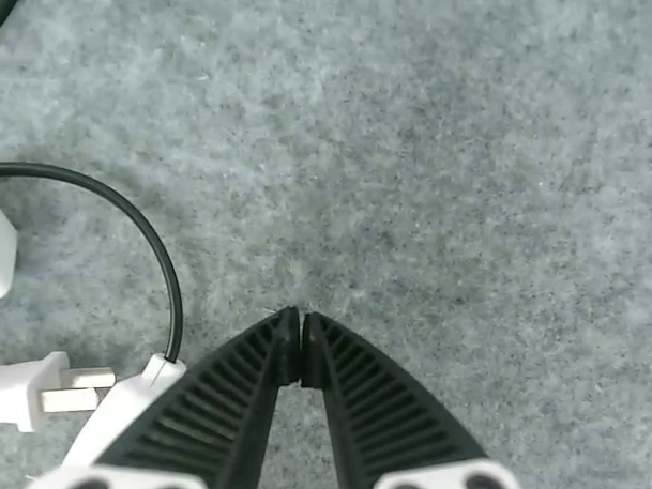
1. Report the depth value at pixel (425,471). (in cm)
The depth is 7.7 cm.
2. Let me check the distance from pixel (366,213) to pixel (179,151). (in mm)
Close to 63 mm.
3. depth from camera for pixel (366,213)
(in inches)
6.2 in from the camera.
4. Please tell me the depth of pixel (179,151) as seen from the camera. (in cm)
15.5 cm, roughly.
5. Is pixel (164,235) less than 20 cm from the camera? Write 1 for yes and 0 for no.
1
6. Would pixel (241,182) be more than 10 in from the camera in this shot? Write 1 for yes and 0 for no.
0
